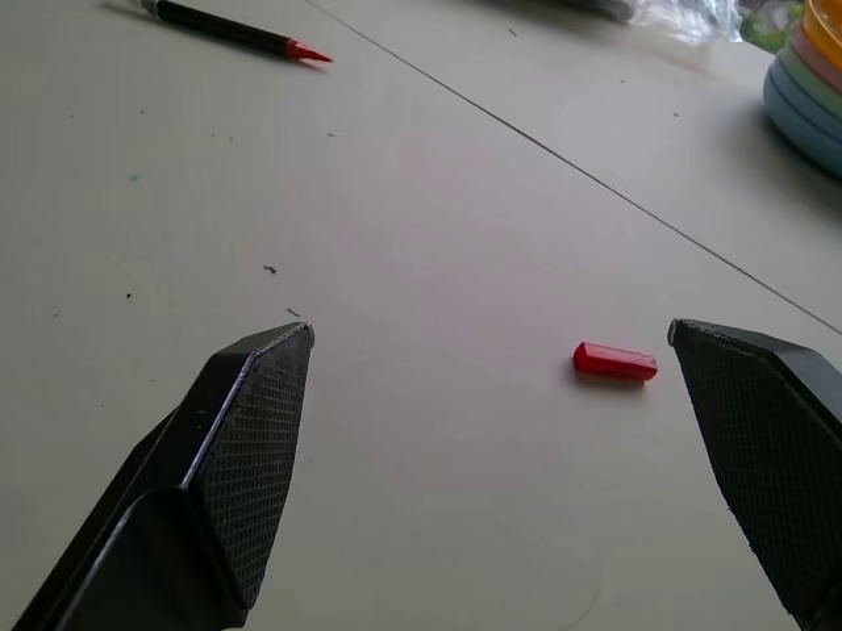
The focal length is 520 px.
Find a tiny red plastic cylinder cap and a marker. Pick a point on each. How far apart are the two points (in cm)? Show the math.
Tiny red plastic cylinder cap: at (592, 358), depth ≈ 20.3 cm
Marker: at (270, 42), depth ≈ 30.8 cm
Gap in the image plane ≈ 23.8 cm
Depth gap = 30.8 − 20.3 = 10.5 cm
Distance = √(gap in the image plane² + depth gap²) = √(23.8² + 10.5²) = 26.0 cm
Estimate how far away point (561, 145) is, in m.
0.317
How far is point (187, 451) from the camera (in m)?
0.060
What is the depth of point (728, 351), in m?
0.083
